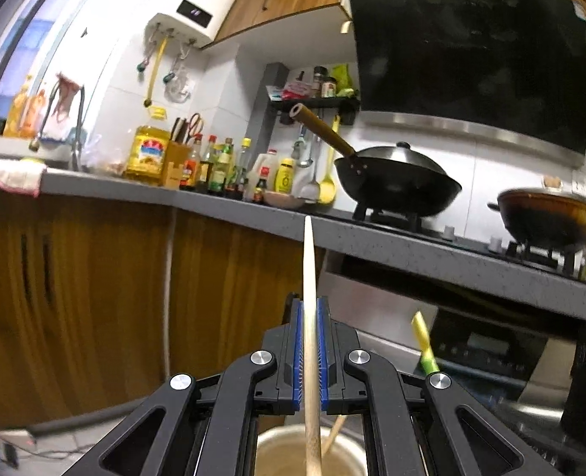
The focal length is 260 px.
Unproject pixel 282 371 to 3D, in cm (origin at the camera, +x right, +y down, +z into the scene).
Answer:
(-0.4, 4.2, 7.5)

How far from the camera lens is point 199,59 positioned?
106.0 cm

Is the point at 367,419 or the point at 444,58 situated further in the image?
the point at 444,58

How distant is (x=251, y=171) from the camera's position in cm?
108.6

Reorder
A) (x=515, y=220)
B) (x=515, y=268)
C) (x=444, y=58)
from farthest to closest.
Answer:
1. (x=444, y=58)
2. (x=515, y=220)
3. (x=515, y=268)

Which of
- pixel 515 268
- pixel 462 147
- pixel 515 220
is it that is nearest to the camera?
pixel 515 268

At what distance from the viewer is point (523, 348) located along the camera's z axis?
236 mm

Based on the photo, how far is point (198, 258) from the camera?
24.19 inches

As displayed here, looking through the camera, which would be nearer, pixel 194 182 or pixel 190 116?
pixel 194 182

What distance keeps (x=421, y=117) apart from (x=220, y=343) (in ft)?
3.077

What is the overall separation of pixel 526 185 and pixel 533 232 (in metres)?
0.402

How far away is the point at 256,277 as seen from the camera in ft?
1.650

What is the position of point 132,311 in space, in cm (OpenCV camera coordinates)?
(-45.6, 20.2, 61.8)

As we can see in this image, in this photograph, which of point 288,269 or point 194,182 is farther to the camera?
point 194,182

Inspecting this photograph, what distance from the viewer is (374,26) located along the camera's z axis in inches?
25.80

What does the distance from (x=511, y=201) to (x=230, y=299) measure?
26.38 inches

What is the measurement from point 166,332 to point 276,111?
1.079 m

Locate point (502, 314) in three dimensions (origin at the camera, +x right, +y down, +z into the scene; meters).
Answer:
(0.357, 0.131, 0.327)

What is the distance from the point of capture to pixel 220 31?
949 millimetres

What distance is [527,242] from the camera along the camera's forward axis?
0.396 metres

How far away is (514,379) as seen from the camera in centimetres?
23.5

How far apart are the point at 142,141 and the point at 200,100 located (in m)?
0.400

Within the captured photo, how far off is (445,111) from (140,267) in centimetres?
105.9
